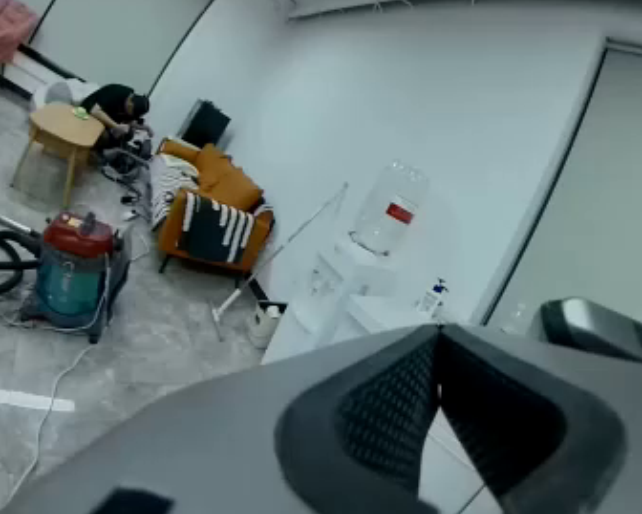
**Report the depth value at the surface at 270,358. (in cm)**
around 162 centimetres

**Report the depth value at the surface at 484,0. (in cm)**
around 125 centimetres

**Report the depth value at the surface at 407,113. (in cm)**
around 156 centimetres

**Report the depth value at the surface at 488,142. (in cm)**
around 114 centimetres

**Report the depth value at the surface at 205,274. (in cm)**
around 229 centimetres

**Report the depth value at the surface at 553,325. (in cm)**
around 12 centimetres

**What's the distance to the surface at 249,41 from the camera position in cm?**
around 341 centimetres

